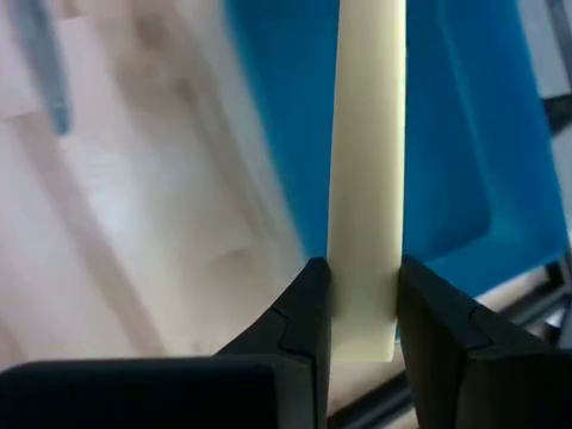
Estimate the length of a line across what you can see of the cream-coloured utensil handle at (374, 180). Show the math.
Physical size ≈ 1.8 cm
Endpoints: (330, 179), (403, 181)
Apparent size = sqrt((403 - 330)^2 + (181 - 179)^2) = 73 px
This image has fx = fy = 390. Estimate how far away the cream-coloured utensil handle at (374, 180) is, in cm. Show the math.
Depth = focal length * physical size / apparent size = 390 * 1.8 / 73 = 9.6 cm
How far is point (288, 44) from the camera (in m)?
0.272
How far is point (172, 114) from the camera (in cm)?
25.3
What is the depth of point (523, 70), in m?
0.264
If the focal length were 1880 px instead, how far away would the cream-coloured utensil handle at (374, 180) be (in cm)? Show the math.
Depth = focal length * physical size / apparent size = 1880 * 1.8 / 73 = 46.4 cm
